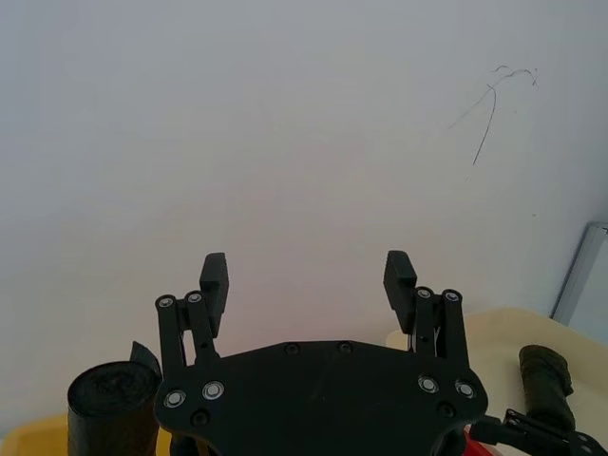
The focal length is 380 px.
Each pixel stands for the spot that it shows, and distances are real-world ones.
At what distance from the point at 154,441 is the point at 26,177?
0.758 feet

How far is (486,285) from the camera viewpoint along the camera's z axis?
676mm

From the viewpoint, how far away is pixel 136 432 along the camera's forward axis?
20.0 centimetres

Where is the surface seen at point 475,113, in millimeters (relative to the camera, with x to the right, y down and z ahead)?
(239, -166, 521)

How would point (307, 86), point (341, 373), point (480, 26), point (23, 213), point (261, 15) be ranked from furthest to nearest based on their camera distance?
point (480, 26), point (307, 86), point (261, 15), point (23, 213), point (341, 373)

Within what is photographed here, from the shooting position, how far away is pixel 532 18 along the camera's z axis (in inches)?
20.19

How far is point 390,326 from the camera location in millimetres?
580

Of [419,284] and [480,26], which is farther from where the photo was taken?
[419,284]

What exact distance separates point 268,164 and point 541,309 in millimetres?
741

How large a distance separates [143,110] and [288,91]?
14.1 cm

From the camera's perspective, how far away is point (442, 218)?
1.837 feet

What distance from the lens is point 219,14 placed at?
0.327m

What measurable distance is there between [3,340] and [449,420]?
0.388m

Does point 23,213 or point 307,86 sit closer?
point 23,213

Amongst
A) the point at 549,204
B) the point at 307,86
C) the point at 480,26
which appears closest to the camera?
the point at 307,86

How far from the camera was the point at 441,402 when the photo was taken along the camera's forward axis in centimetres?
9.8

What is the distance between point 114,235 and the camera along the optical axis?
1.131 feet

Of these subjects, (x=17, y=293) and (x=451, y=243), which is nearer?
(x=17, y=293)

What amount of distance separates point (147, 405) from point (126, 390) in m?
0.016

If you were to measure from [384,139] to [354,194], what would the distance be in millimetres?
76

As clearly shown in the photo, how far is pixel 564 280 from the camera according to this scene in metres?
0.824

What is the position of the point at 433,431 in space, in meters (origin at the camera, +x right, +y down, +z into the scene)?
(0.031, 0.048, 0.090)

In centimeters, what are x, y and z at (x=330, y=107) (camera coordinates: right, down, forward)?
(2.8, -13.7, 41.1)
